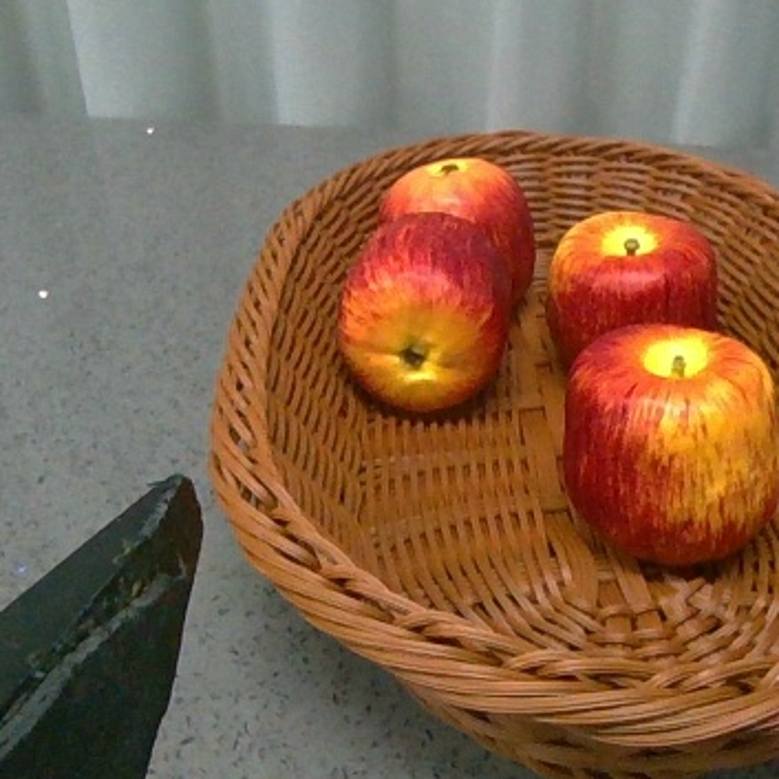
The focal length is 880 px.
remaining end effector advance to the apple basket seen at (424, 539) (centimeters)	13.1
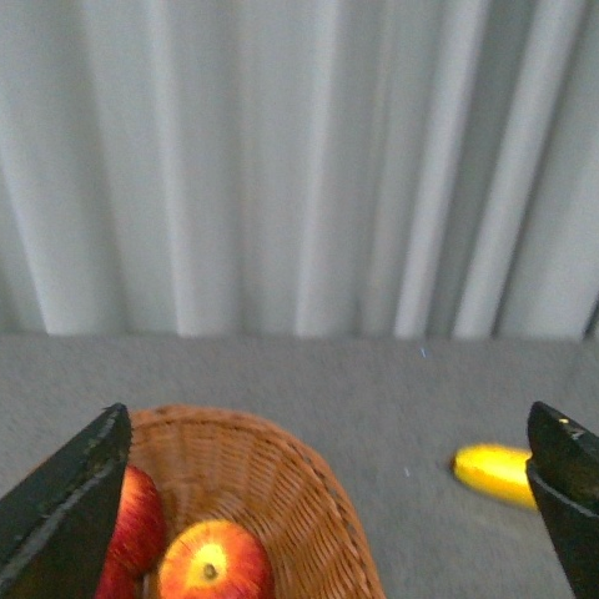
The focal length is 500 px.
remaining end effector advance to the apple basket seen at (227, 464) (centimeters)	19.9
